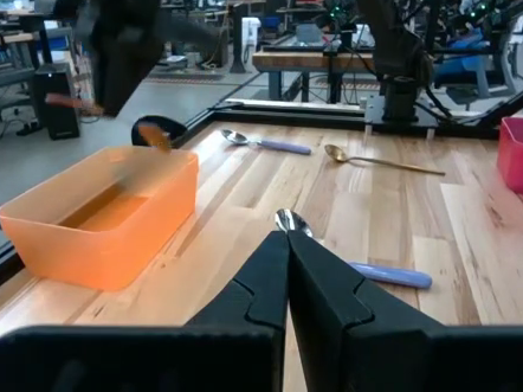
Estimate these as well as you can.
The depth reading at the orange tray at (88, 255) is 31.7 centimeters.
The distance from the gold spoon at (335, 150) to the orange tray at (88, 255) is 40.3 centimeters.
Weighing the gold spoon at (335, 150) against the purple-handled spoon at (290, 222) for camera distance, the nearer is the purple-handled spoon.
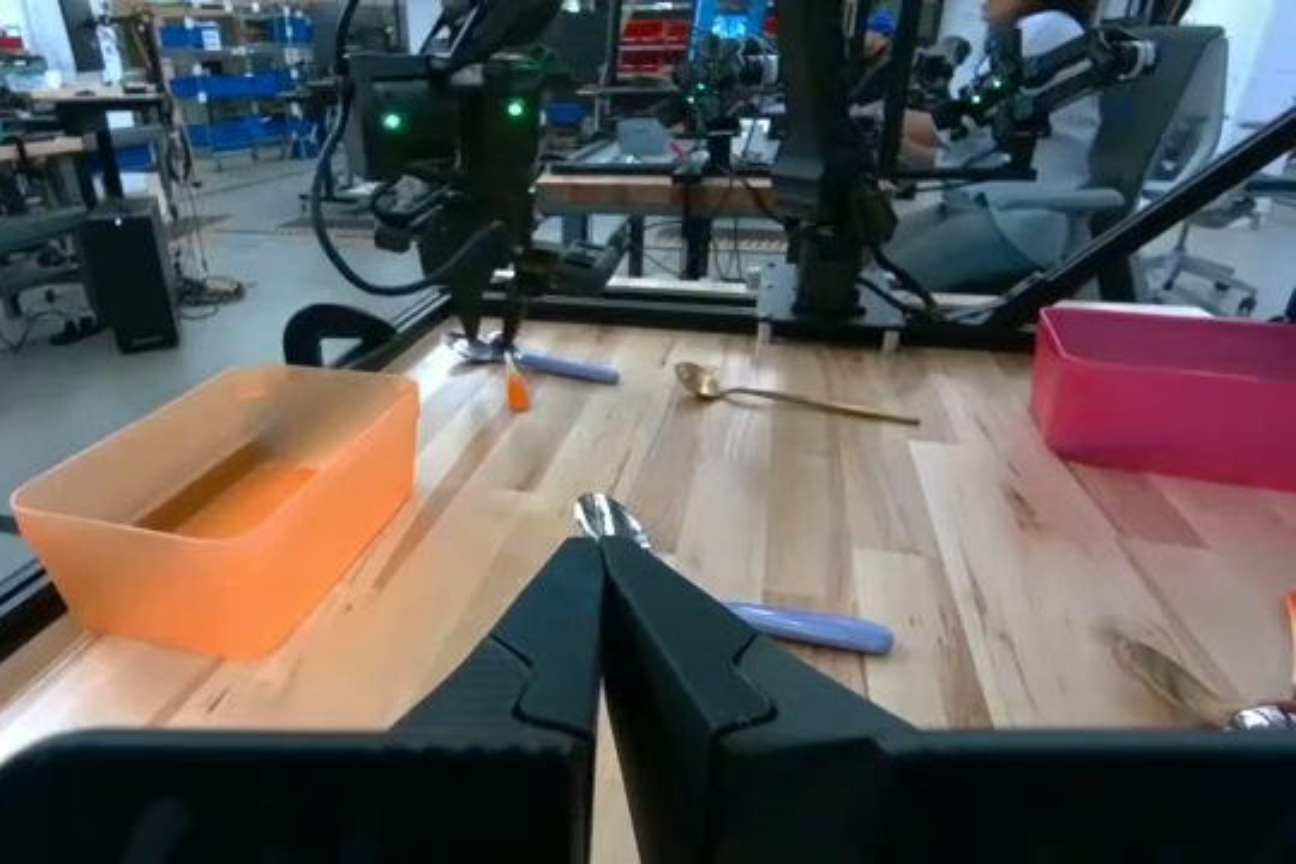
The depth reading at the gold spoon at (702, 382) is 59.6 centimeters.
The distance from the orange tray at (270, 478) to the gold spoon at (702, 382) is 32.1 centimeters.
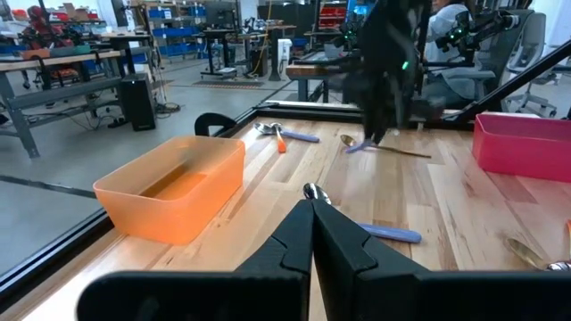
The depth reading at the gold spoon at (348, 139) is 60.1 centimeters.
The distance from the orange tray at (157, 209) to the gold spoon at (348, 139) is 40.7 centimeters.
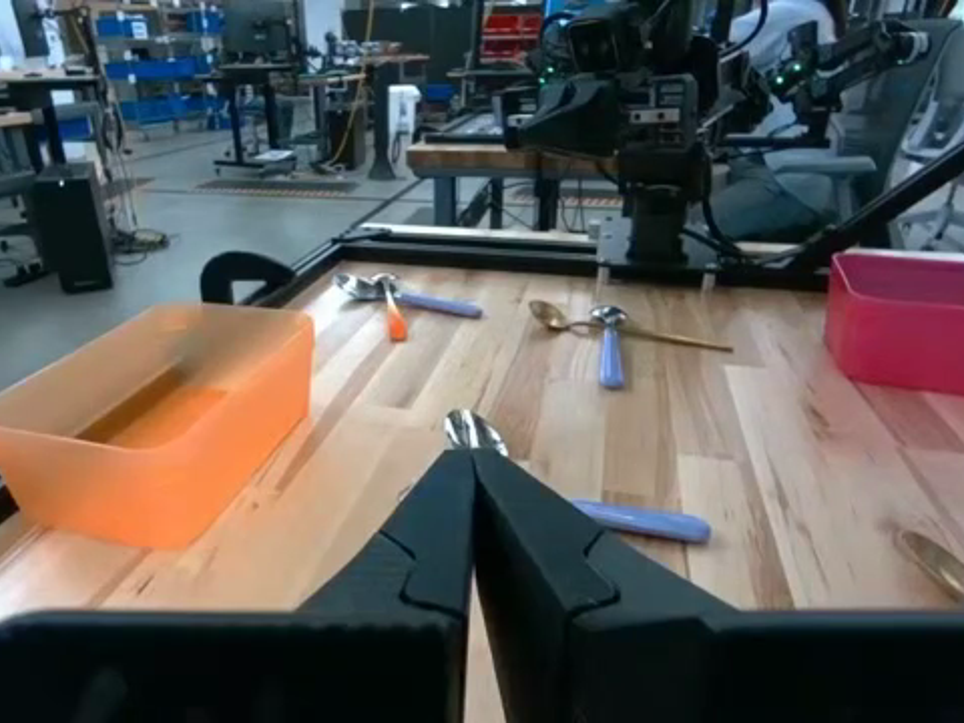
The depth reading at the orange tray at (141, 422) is 45.0 centimeters.
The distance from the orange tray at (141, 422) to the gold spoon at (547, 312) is 35.7 centimeters.
